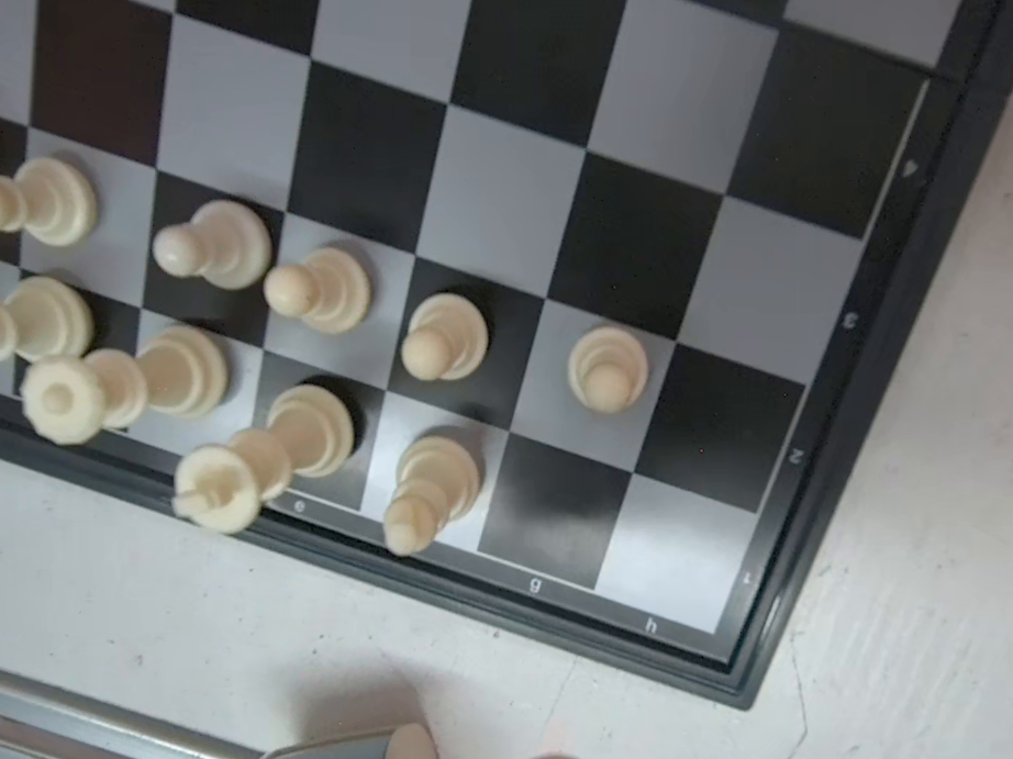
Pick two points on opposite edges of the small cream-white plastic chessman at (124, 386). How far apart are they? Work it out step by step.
Actual span ≈ 4.0 cm
Edges: (26, 411), (225, 361)
Apparent span = sqrt((225 - 26)^2 + (411 - 361)^2) = 205 px
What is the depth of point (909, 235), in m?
0.14
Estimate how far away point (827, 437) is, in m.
0.15
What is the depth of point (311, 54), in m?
0.14
